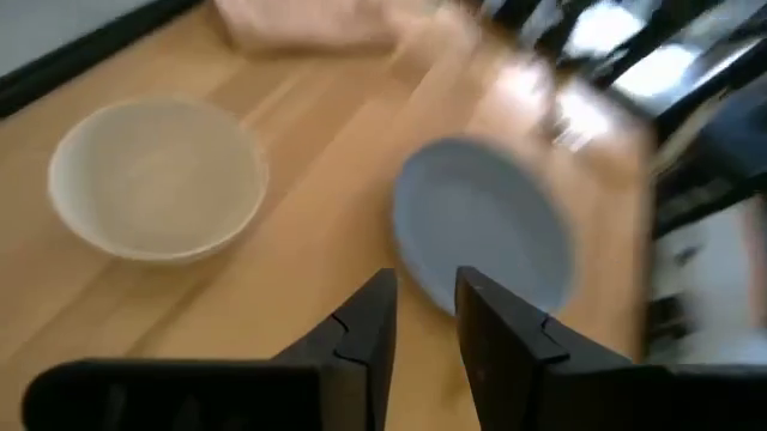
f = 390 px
(1) Does the end effector need a leftward or rightward shift to align with the bowl at pixel (157, 177)?
Solution: left
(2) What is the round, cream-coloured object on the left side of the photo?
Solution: A bowl
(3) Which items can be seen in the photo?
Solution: A pale bowl, a grey-blue round dish, a pinkish item at the top and a black gripper are visible on or above a wooden surface.
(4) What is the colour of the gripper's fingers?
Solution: Black
(5) Say how far the tool tip is from the plate at pixel (487, 234). In cm, please.
Solution: around 40.4 cm
(6) What is the remaining forward travel for the fingers to reach the bowl at pixel (157, 177) (cm)?
Solution: around 26.7 cm
